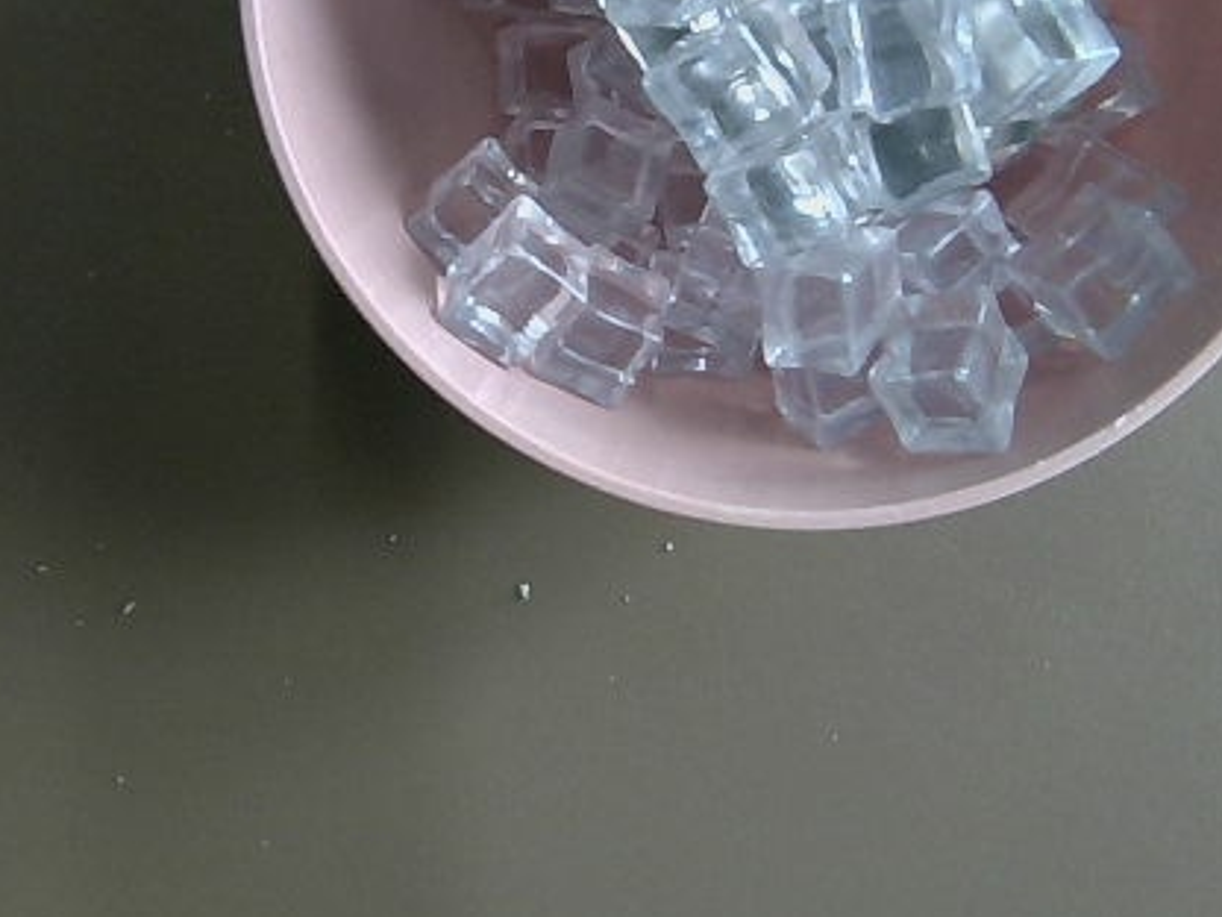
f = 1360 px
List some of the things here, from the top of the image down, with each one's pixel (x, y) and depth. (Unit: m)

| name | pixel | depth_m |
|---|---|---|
| clear ice cube | [741, 83] | 0.244 |
| clear ice cube | [917, 157] | 0.255 |
| clear ice cube | [606, 166] | 0.282 |
| clear ice cube | [471, 192] | 0.281 |
| clear ice cube | [962, 239] | 0.262 |
| clear ice cube | [1100, 271] | 0.256 |
| clear ice cube | [521, 277] | 0.267 |
| clear ice cube | [826, 307] | 0.253 |
| clear ice cube | [606, 345] | 0.275 |
| clear ice cube | [950, 377] | 0.243 |
| clear ice cube | [829, 410] | 0.267 |

